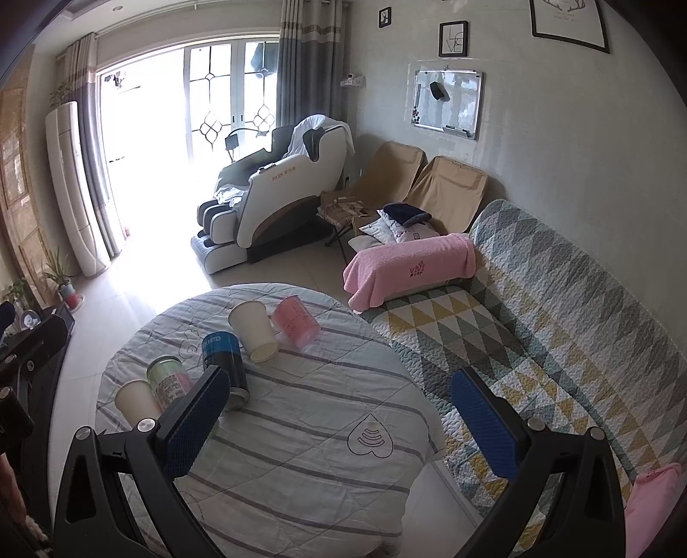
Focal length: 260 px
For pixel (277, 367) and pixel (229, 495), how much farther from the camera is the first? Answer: Approximately 0.176m
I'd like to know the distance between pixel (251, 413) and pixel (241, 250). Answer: Approximately 1.711m
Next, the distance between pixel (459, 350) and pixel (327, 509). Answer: Approximately 0.813m
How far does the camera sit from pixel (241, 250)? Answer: Approximately 1.877m
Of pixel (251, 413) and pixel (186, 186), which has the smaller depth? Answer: Pixel (251, 413)
